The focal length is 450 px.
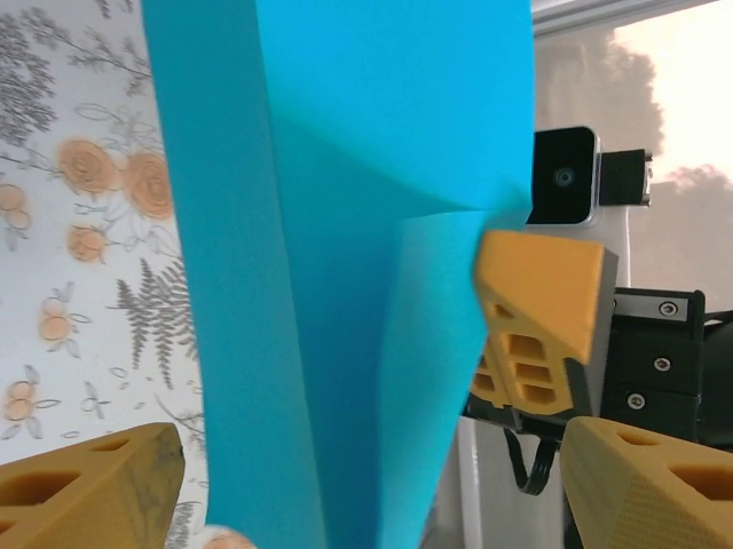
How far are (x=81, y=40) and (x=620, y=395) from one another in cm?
29.5

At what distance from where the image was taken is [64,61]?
22.2cm

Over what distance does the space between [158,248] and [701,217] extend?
678 millimetres

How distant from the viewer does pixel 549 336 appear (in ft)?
0.375

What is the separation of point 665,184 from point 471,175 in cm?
66.1

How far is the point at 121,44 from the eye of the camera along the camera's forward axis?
0.830ft

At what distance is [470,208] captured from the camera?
0.111m

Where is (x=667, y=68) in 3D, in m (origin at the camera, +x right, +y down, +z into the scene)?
(0.434, -0.294, 0.634)

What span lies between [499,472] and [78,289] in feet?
2.146

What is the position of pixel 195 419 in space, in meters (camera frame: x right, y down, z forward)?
(-0.104, 0.091, 0.282)

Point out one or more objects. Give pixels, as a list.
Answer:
- paper (344, 229)

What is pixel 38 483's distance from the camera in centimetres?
7.2

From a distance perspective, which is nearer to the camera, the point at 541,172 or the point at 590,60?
the point at 541,172

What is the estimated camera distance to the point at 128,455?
0.248 ft

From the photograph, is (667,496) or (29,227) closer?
(667,496)

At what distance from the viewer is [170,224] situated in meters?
0.275

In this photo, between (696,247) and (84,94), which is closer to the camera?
(84,94)

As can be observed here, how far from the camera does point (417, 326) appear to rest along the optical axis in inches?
3.73
